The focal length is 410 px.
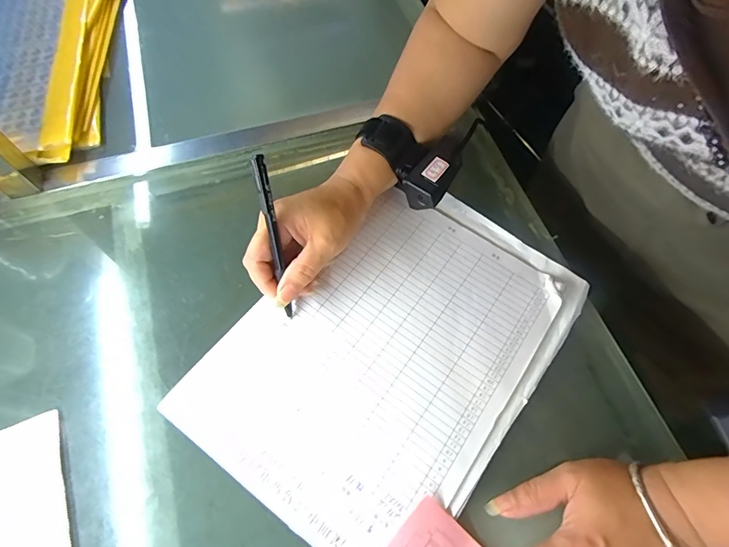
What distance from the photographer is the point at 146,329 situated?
354 millimetres

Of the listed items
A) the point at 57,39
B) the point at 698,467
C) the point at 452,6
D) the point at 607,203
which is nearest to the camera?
the point at 698,467

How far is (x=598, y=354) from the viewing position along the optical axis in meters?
0.359

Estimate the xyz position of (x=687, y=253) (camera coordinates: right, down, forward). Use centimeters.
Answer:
(31.9, -1.9, 40.1)

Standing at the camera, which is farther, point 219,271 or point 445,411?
point 219,271

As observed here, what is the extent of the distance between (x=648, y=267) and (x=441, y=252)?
25.6cm

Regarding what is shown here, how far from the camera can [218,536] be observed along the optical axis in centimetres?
28.9

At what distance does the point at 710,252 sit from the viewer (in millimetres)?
381

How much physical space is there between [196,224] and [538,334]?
336 millimetres

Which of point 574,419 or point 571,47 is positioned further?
point 574,419

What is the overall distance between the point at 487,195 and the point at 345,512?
13.36 inches

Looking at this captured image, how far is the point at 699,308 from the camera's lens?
0.442 meters

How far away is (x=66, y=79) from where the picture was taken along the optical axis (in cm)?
47.3

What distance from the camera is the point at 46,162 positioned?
41.5cm

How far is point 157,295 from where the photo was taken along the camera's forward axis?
368mm

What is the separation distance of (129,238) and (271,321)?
0.573ft

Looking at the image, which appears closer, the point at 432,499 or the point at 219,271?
the point at 432,499

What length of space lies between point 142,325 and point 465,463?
11.44 inches

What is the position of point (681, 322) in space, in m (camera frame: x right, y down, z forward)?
(0.390, 0.060, 0.500)

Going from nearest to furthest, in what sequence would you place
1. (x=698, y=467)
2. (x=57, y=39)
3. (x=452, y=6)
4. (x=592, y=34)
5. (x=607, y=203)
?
1. (x=592, y=34)
2. (x=698, y=467)
3. (x=452, y=6)
4. (x=607, y=203)
5. (x=57, y=39)

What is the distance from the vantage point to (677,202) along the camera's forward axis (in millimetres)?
365

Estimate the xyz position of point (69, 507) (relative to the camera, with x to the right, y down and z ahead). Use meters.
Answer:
(-0.211, 0.168, 0.291)

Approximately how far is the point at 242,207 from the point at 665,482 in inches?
16.04
